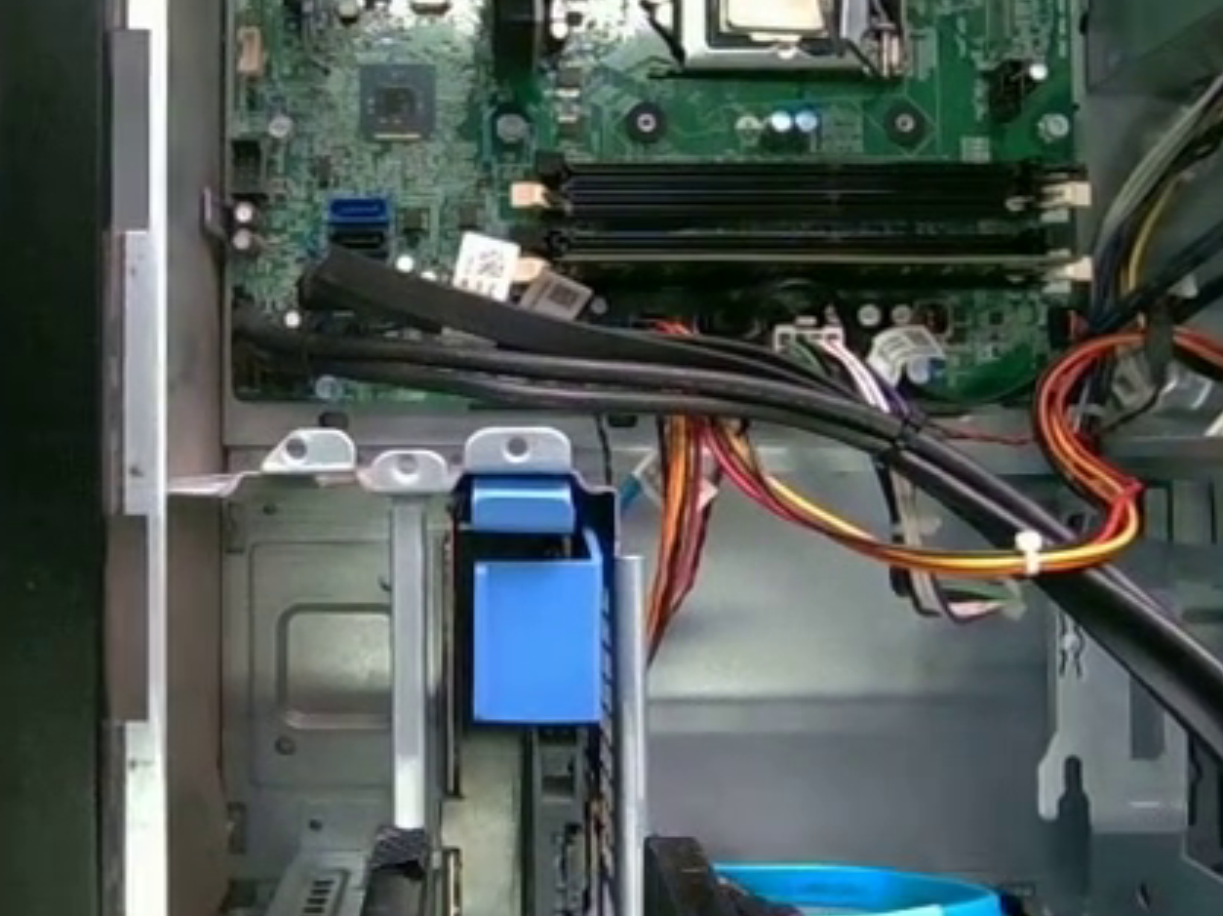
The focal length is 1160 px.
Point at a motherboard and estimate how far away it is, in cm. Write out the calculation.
Location: (639, 7)
Edge pixels: (229, 49), (1072, 49)
Size in pixels = 1072 - 229 = 843 px
Real size ~ 24.5 cm
Depth = focal length * real size / size in pixels = 1160 * 24.5 / 843 = 33.7 cm
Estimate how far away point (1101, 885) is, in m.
0.327
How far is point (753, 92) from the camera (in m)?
0.334
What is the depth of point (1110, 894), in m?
0.323
